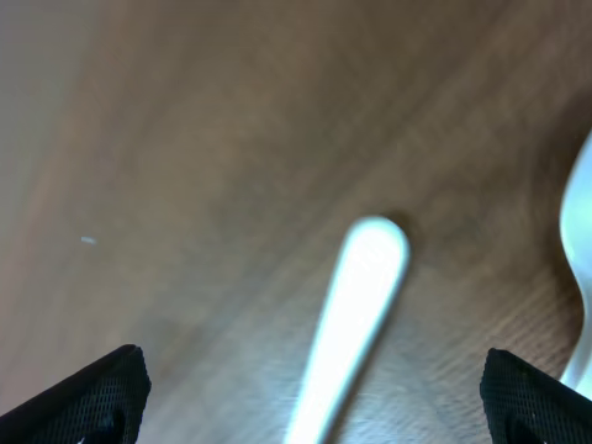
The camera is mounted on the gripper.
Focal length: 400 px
Operator: Range to the spot at pixel <227, 137>? [cm] Answer in a sentence.
Robot: The spot at pixel <227, 137> has a depth from the camera of 20.0 cm.
Operator: Estimate the distance that separates the spot at pixel <549, 311> and the spot at pixel <423, 88>. [cm] Answer in a sentence.
Robot: The vector from the spot at pixel <549, 311> to the spot at pixel <423, 88> has a length of 8.3 cm.
Operator: Need depth of the spot at pixel <423, 88> from the camera. [cm] Answer in a sentence.
Robot: By my estimate, the spot at pixel <423, 88> is 13.9 cm from the camera.
Operator: Estimate the camera's range to the spot at pixel <543, 306>. [cm] Answer in a sentence.
Robot: The depth of the spot at pixel <543, 306> is 11.1 cm.
